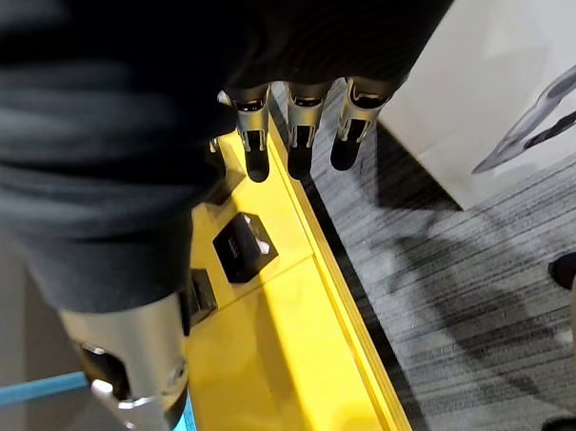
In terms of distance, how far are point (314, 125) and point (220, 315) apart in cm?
52.3

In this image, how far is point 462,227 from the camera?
531mm

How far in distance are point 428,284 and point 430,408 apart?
0.227 metres

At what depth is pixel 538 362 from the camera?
0.444 metres

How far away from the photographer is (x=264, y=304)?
511mm

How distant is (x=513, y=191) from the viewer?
49.4cm

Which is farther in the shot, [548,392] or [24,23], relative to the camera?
[548,392]

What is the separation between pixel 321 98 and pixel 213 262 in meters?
0.541

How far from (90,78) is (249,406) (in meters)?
0.582

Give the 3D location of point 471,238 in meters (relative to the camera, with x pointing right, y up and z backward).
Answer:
(0.329, -0.041, -0.520)

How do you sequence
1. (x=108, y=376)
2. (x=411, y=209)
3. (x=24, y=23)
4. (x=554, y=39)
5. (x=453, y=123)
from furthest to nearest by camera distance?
(x=411, y=209) → (x=453, y=123) → (x=554, y=39) → (x=108, y=376) → (x=24, y=23)

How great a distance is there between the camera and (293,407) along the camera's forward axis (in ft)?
1.466

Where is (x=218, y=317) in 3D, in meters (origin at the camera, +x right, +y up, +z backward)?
(-0.142, -0.208, -0.575)

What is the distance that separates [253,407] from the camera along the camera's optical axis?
1.611 feet

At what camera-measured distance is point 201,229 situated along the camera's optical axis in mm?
647

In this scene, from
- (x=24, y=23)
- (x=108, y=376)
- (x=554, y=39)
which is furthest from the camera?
(x=554, y=39)

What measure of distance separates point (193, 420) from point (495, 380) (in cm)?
57.9

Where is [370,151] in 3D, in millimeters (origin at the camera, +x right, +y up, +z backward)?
(187, 144, -660)

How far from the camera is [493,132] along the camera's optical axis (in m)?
0.285

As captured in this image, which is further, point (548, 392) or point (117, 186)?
point (548, 392)

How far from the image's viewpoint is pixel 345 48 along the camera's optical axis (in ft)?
0.210

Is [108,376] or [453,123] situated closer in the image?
[108,376]

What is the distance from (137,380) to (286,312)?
0.438m
